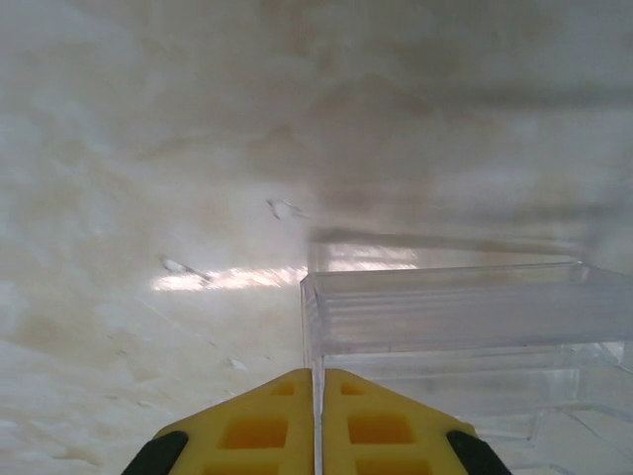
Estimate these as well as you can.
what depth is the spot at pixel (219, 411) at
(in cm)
I'd estimate 7.0 centimeters.
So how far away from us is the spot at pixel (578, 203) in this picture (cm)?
Looks like 13.9 centimeters.
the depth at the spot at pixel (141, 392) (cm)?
Approximately 18.7 centimeters.
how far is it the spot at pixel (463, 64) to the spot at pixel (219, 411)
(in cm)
Straight line: 12.0 centimeters.
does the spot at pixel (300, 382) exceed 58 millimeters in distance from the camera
Yep.
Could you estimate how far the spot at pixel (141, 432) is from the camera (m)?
Approximately 0.199 meters.
